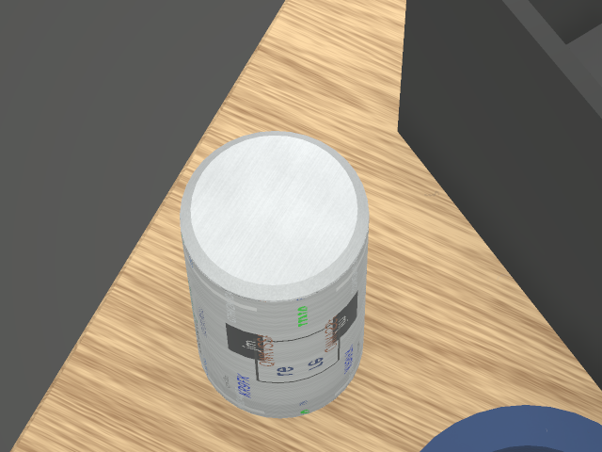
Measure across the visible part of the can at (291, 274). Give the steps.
Actual size ≈ 6.4 cm
Edges: (187, 274), (366, 274)
Apparent size = 366 − 187 = 179 px
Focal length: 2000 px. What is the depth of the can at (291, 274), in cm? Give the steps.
Depth = focal length × actual size ÷ apparent size = 2000 × 6.4 ÷ 179 = 71.5 cm
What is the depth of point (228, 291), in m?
0.686
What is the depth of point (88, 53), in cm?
175.1
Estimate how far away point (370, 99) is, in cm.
85.2
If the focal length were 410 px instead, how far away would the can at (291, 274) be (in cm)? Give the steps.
Depth = focal length × actual size ÷ apparent size = 410 × 6.4 ÷ 179 = 14.7 cm
